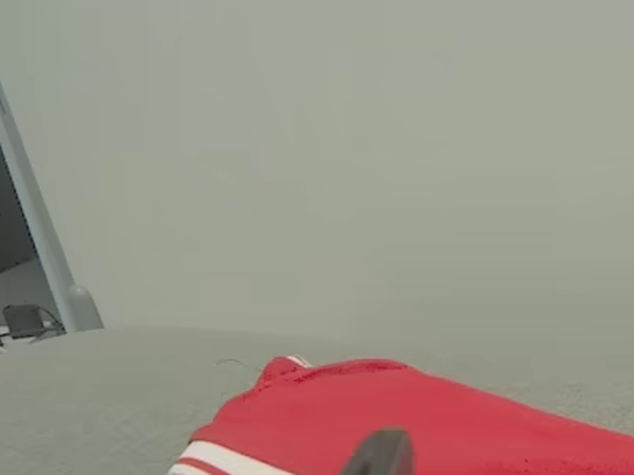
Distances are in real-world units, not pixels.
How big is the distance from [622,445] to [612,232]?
1.505 ft

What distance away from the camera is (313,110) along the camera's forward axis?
2.828ft

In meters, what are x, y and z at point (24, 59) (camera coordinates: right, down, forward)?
(-0.328, -0.201, 1.108)

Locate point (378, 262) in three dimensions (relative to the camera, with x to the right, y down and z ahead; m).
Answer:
(0.064, 0.026, 0.870)

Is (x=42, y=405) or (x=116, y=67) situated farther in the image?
(x=116, y=67)

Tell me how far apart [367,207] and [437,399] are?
54.5cm

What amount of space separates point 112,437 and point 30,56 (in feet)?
2.527

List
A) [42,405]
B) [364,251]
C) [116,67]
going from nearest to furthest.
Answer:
[42,405], [364,251], [116,67]

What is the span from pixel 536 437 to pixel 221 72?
27.70 inches

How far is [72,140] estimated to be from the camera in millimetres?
1106

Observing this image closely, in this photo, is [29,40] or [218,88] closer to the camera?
[218,88]

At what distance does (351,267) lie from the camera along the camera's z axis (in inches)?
35.29

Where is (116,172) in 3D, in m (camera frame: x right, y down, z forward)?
(-0.228, -0.071, 1.077)

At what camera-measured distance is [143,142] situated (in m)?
1.031

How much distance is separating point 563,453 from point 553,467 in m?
0.014

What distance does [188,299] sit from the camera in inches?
42.45

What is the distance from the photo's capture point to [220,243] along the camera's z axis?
39.86 inches

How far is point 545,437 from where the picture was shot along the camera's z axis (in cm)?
28.3

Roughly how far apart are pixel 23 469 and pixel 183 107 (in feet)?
2.017

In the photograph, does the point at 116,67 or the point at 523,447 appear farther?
the point at 116,67

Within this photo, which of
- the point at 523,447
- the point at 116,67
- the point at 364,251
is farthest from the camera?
the point at 116,67

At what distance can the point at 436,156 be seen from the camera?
0.785m

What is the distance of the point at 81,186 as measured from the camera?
112.6 cm
